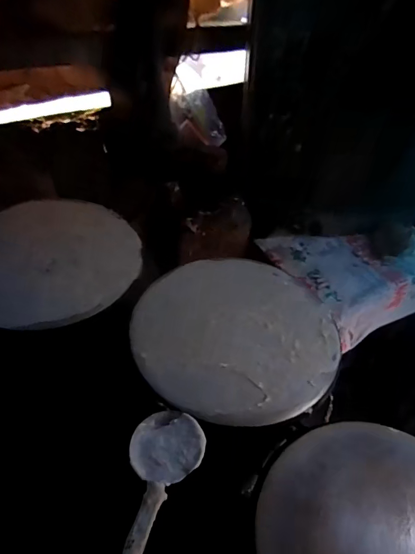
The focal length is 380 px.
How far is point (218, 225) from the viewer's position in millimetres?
1018

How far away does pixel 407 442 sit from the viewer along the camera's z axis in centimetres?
58.8

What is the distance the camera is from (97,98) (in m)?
1.048

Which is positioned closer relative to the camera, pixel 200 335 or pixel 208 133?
pixel 200 335

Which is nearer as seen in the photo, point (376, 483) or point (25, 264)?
point (376, 483)

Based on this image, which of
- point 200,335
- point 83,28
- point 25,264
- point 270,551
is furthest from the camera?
point 83,28

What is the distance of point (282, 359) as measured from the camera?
2.154ft

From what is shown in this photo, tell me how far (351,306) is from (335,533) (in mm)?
581

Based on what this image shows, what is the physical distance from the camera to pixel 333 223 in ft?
3.704

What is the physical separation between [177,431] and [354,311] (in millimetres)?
628

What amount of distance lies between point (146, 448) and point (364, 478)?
0.342 meters

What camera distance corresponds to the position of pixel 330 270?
3.450 feet

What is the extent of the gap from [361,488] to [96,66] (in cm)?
104.8

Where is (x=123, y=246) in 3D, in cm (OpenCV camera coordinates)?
(-18.1, -5.2, 84.3)

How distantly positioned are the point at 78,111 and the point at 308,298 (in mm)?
754

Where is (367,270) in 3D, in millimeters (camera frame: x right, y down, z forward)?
(428, -2, 1063)

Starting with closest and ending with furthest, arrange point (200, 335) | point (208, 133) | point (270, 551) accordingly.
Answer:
point (270, 551) → point (200, 335) → point (208, 133)

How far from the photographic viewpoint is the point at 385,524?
499 millimetres

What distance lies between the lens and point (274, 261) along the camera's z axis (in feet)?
3.473

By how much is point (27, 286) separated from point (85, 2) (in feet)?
1.986

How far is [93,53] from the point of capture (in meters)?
0.987

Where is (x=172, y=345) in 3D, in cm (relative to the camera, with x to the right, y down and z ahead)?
(-6.1, 12.6, 65.5)

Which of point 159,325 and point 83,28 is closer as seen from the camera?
point 159,325
